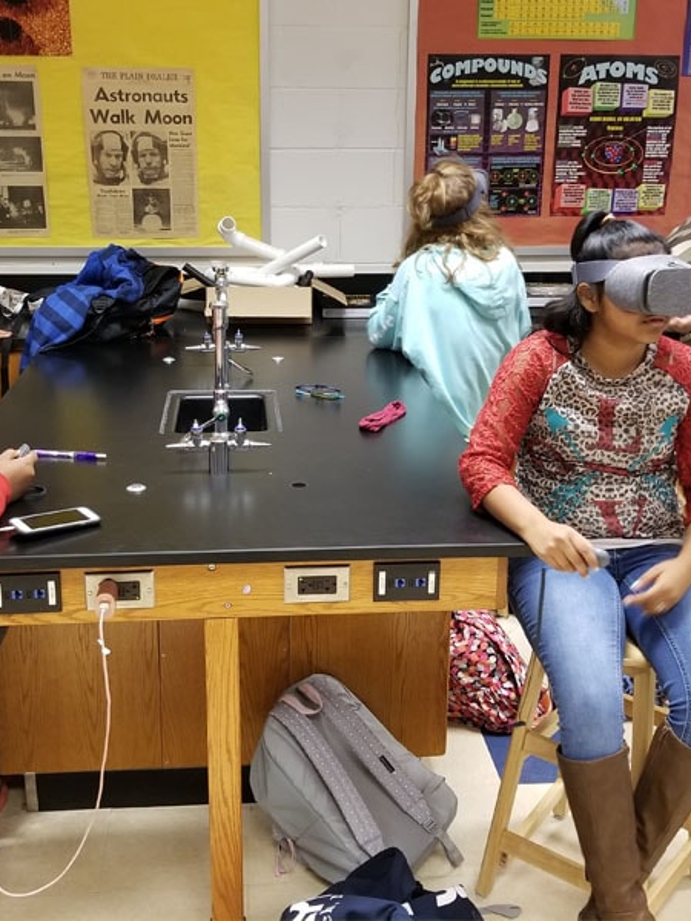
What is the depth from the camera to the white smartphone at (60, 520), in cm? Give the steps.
Edges: (10, 528), (98, 514)
True span parallel to the image plane ≈ 14.1 cm
Apparent span = √((98 − 10)² + (528 − 514)²) = 89 px
Focal length ≈ 1080 px
Depth = focal length × true span / apparent span = 1080 × 14.1 / 89 = 171.1 cm
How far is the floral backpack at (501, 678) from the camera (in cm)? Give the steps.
Edges: (490, 611), (490, 734)
True span parallel to the image plane ≈ 29.6 cm
Apparent span = 734 − 611 = 123 px
Depth = focal length × true span / apparent span = 1080 × 29.6 / 123 = 259.9 cm
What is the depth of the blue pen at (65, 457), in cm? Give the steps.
Edges: (35, 455), (107, 457)
True span parallel to the image plane ≈ 13.4 cm
Apparent span = √((107 − 35)² + (457 − 455)²) = 72 px
Depth = focal length × true span / apparent span = 1080 × 13.4 / 72 = 201.0 cm
